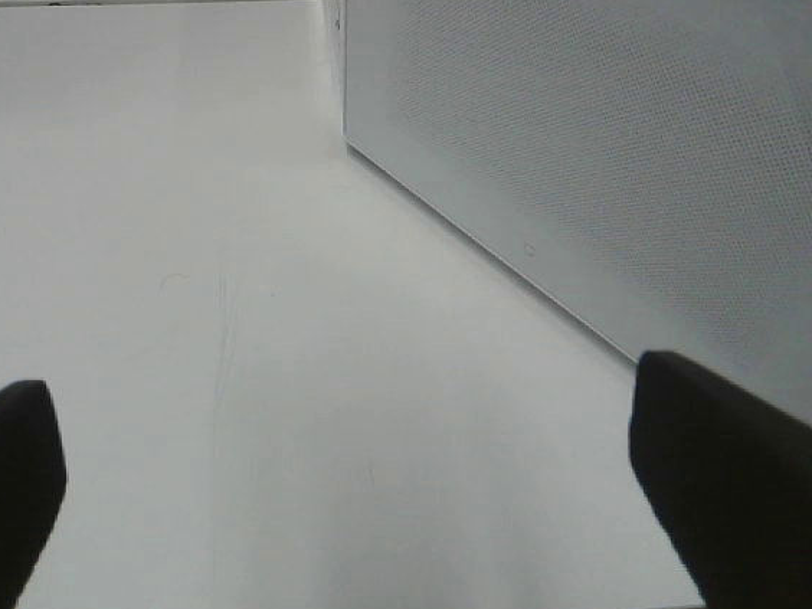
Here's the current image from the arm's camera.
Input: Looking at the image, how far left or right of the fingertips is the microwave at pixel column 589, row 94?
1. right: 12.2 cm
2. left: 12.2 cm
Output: 1. right: 12.2 cm
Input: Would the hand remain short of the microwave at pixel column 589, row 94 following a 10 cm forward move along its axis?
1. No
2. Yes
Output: 2. Yes
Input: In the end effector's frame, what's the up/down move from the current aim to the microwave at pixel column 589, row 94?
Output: up: 1.6 cm
